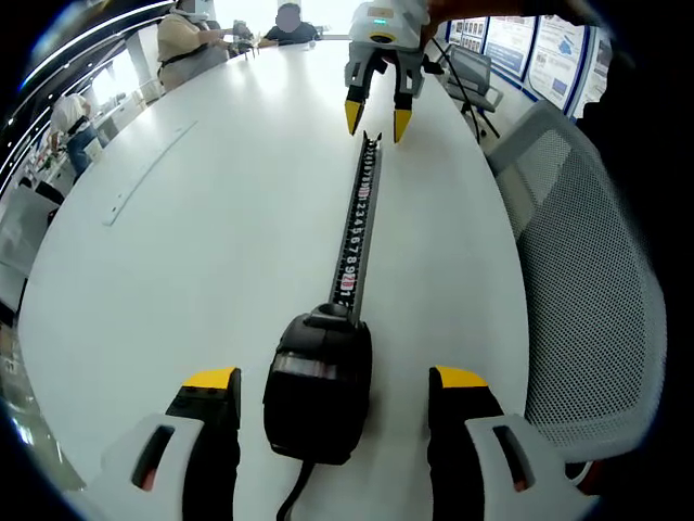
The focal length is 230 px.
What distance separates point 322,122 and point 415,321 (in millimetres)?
335

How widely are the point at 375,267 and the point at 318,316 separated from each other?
4.28 inches

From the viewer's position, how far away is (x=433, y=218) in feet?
0.759

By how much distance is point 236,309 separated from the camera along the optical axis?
7.12 inches

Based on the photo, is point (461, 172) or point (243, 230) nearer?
point (243, 230)

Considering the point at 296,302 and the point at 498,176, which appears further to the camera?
the point at 498,176

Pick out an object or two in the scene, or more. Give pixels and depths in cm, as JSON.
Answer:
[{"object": "case", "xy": [321, 379], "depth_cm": 7.9}, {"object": "blade", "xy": [359, 228], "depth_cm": 21.0}]

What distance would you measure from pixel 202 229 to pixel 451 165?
33.4 cm

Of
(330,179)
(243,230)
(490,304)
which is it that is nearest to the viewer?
(490,304)

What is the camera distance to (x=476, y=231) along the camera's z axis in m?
0.225

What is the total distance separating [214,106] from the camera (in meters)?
0.408

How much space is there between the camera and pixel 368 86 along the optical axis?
0.753ft

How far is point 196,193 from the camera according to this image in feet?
0.822

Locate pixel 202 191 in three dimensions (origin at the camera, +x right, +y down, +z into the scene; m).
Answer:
(-0.183, -0.100, 0.252)

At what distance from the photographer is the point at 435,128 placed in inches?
13.19

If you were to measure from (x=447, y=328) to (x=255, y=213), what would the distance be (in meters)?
0.219

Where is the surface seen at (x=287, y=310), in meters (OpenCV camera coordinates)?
(-0.044, 0.035, 0.182)

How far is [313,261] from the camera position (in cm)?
20.4
